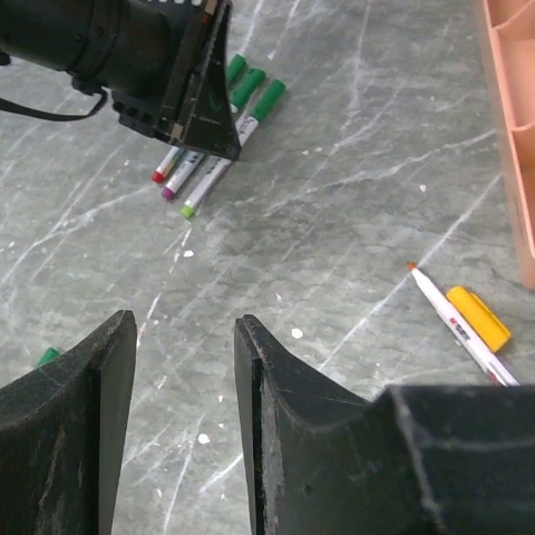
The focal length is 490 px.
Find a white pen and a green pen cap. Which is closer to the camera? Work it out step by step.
White pen: at (465, 334), depth ≈ 27.6 cm
Green pen cap: at (275, 89), depth ≈ 40.2 cm
Comparison: 27.6 < 40.2
Answer: white pen
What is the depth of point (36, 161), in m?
0.523
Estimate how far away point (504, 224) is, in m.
0.298
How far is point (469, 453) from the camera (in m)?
0.032
